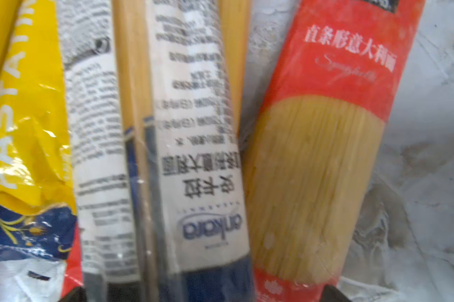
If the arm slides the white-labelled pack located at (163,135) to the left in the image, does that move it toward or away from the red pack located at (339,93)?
away from
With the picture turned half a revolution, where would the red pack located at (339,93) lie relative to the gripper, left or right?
left
